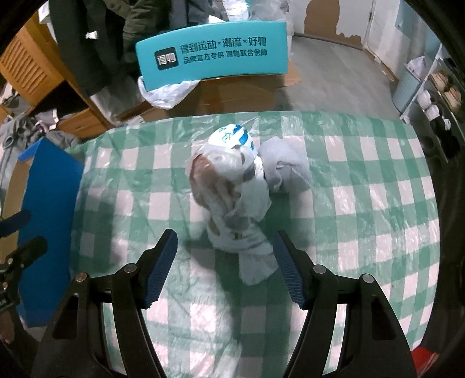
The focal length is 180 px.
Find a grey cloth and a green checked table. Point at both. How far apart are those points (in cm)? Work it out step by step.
Grey cloth: pixel (286, 163), depth ≈ 16.5 cm
Green checked table: pixel (363, 203), depth ≈ 18.0 cm
Offset in the image plane ≈ 12.7 cm
Depth offset = 18.0 − 16.5 = 1.5 cm
Total distance = √(offset in the image plane² + depth offset²) = √(12.7² + 1.5²) = 12.8 cm
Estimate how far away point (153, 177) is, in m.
0.230
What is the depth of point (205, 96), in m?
0.424
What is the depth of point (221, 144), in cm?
17.9
